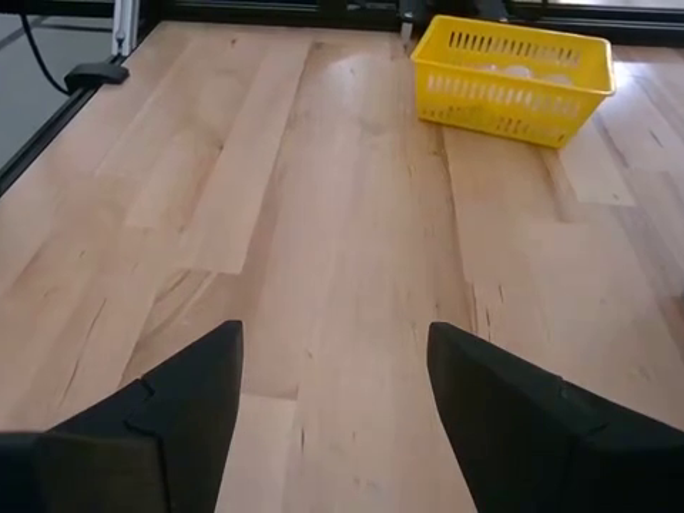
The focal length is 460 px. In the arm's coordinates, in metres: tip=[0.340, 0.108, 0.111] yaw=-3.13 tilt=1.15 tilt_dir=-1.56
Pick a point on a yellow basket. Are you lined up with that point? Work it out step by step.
Yellow basket: at (510, 79)
Spot straight below the gripper: (326, 510)
Gap right in the picture ≈ 0.151 m
Gap up in the picture ≈ 0.289 m
Picture right, in the arm's axes = (cos(yaw), sin(yaw)) = (cos(-3.13), sin(-3.13)) = (-1.000, -0.012)
Picture up, in the arm's axes = (-sin(yaw), cos(yaw)) = (0.012, -1.000)
Move = gap right × picture right + gap up × picture up = 0.151 × (-1.000, -0.012) + 0.289 × (0.012, -1.000) = (-0.148, -0.291) m
Target = tip + move = (0.340, 0.108) + (-0.148, -0.291) = (0.192, -0.183) m
Distance to move = √((-0.148)² + (-0.291)²) = 0.326 m
Lined up (within 0.02 m)? 0.326 ≥ 0.02, so no
